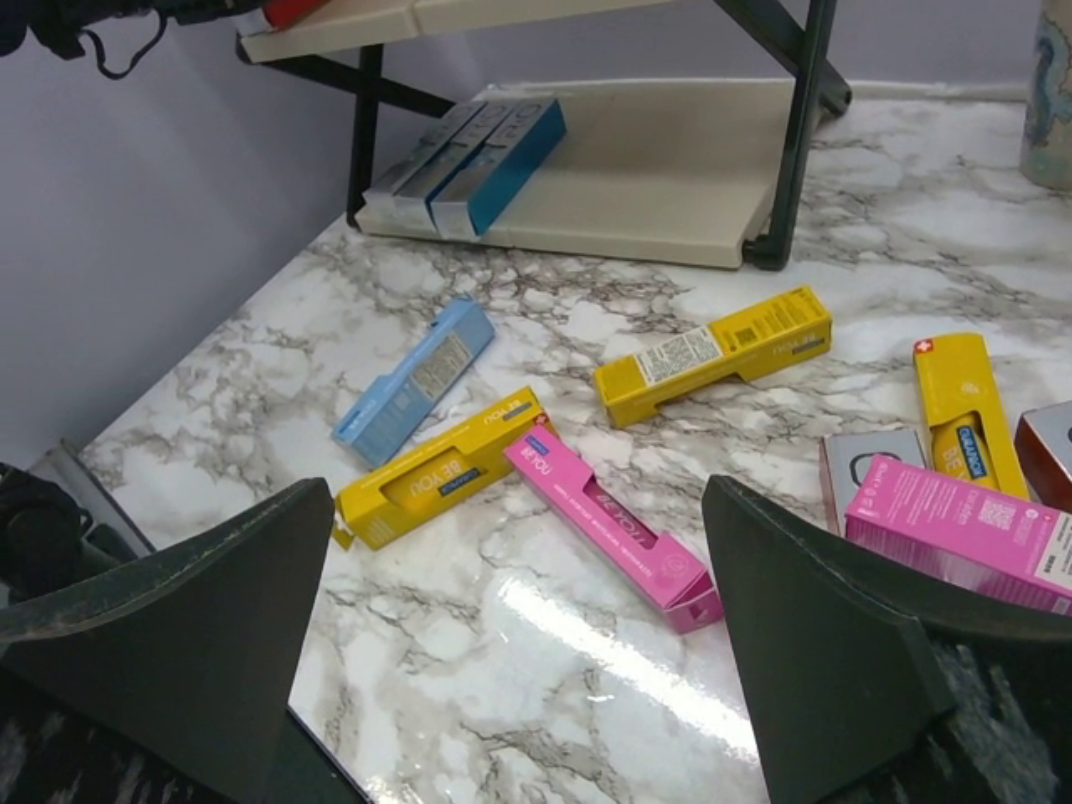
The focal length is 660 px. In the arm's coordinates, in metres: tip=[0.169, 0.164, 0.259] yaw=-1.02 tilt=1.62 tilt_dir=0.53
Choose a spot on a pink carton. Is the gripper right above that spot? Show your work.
Pink carton: pixel (664, 570)
Going straight down, the gripper lands at: (696, 768)
Error right in the image ≈ 0.003 m
Error up in the image ≈ 0.087 m
Image right, in the arm's axes = (cos(yaw), sin(yaw)) = (cos(-1.02), sin(-1.02)) = (0.523, -0.852)
Image up, in the arm's axes = (-sin(yaw), cos(yaw)) = (0.852, 0.523)
Move = error right * image right + error up * image up = 0.003 * (0.523, -0.852) + 0.087 * (0.852, 0.523) = (0.076, 0.043) m
Target = tip + move = (0.169, 0.164) + (0.076, 0.043) = (0.245, 0.207) m
Length of the move = sqrt(0.076^2 + 0.043^2) = 0.087 m
Lined up (within 0.02 m)? 0.087 >= 0.02, so no
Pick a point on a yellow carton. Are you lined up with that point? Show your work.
Yellow carton: pixel (783, 330)
Going straight down, the gripper lands at: (696, 768)
Error right in the image ≈ 0.105 m
Error up in the image ≈ 0.241 m
Image right, in the arm's axes = (cos(yaw), sin(yaw)) = (cos(-1.02), sin(-1.02)) = (0.523, -0.852)
Image up, in the arm's axes = (-sin(yaw), cos(yaw)) = (0.852, 0.523)
Move = error right * image right + error up * image up = 0.105 * (0.523, -0.852) + 0.241 * (0.852, 0.523) = (0.260, 0.037) m
Target = tip + move = (0.169, 0.164) + (0.260, 0.037) = (0.429, 0.201) m
Length of the move = sqrt(0.260^2 + 0.037^2) = 0.263 m
Lined up (within 0.02 m)? 0.263 >= 0.02, so no
